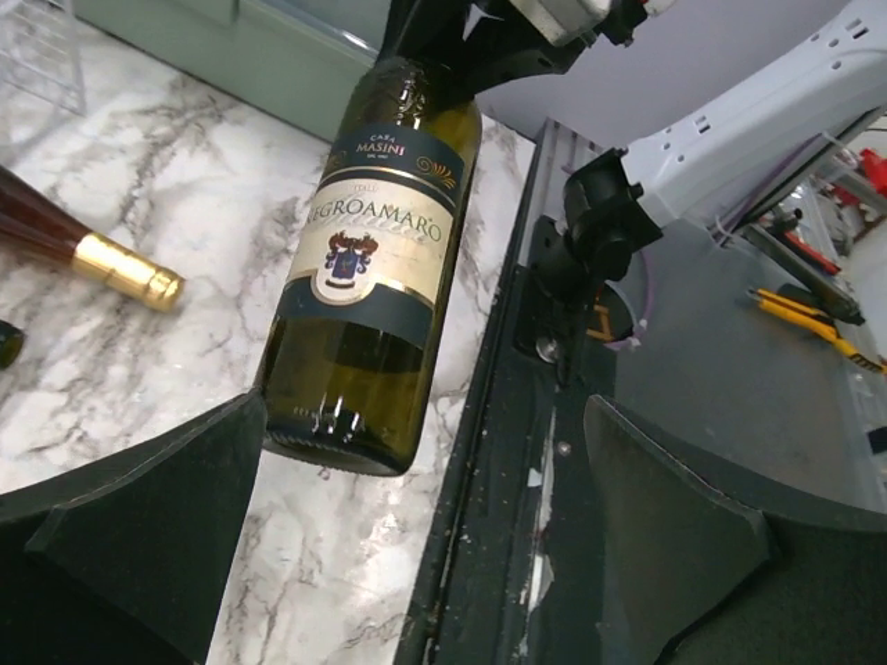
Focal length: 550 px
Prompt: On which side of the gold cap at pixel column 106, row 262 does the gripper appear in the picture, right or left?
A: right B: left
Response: A

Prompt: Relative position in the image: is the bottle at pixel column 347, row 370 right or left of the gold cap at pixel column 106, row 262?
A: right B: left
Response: A

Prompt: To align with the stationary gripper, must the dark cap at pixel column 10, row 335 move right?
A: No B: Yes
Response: B

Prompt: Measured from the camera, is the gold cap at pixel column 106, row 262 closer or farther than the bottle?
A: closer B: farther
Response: B

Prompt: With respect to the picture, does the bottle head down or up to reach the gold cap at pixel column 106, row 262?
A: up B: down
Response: A

